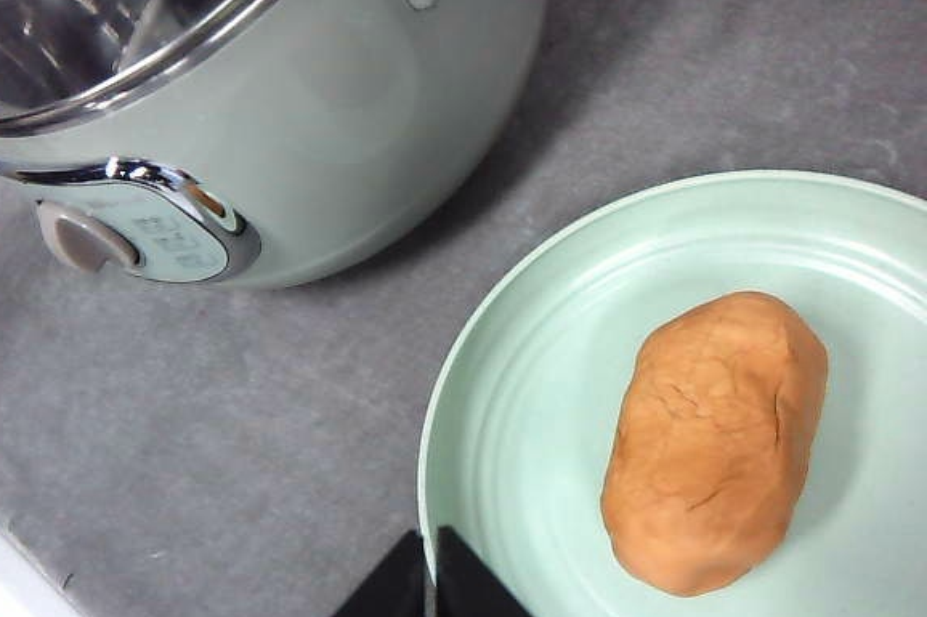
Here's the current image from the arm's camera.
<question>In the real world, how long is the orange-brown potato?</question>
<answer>around 8.8 centimeters</answer>
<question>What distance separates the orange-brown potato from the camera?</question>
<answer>around 19.5 centimeters</answer>
